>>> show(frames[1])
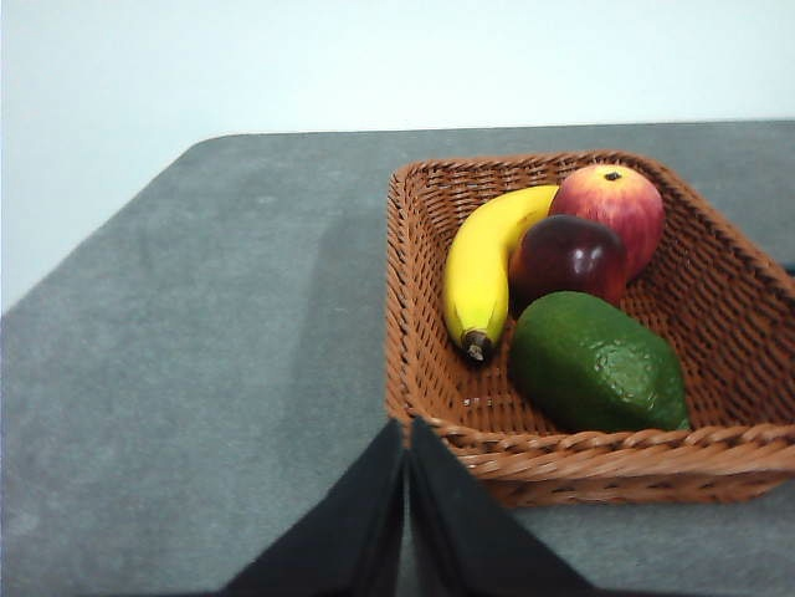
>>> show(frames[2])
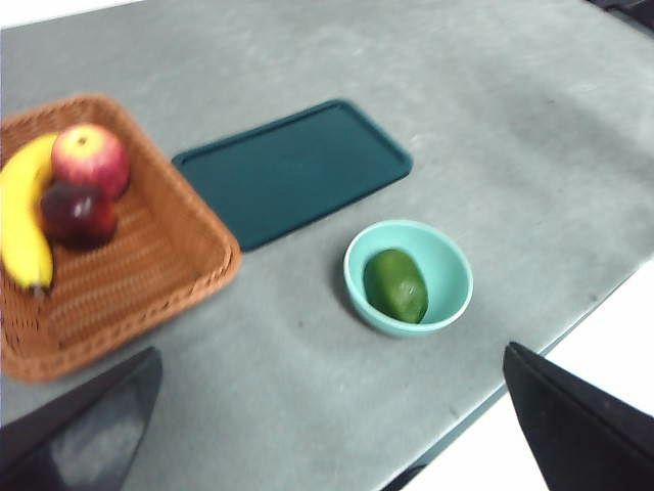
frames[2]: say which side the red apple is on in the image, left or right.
left
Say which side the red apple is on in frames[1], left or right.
right
